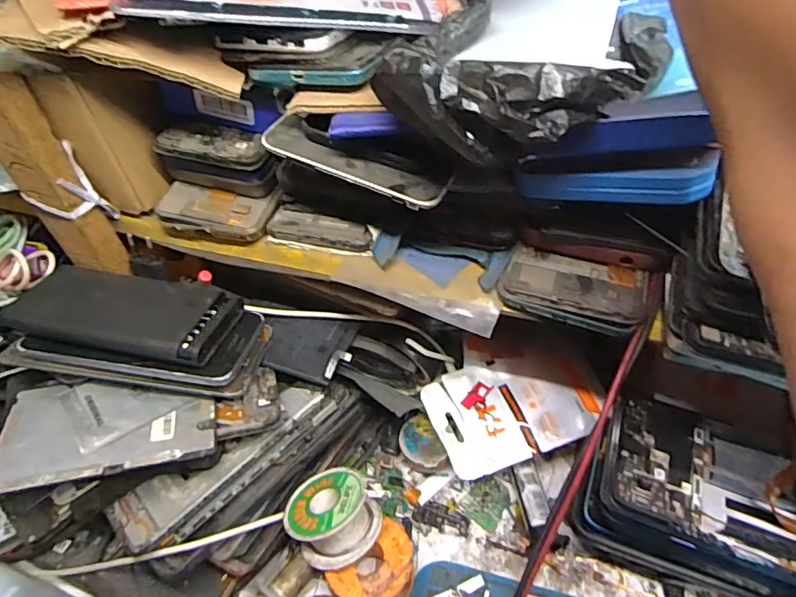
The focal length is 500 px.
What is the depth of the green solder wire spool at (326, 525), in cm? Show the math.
Edges: (288, 536), (366, 478)
Real size ~ 6.0 cm
Size in pixels = sqrt((366 - 288)**2 + (536 - 478)**2) = 97 px
Depth = focal length * real size / size in pixels = 500 * 6.0 / 97 = 30.9 cm
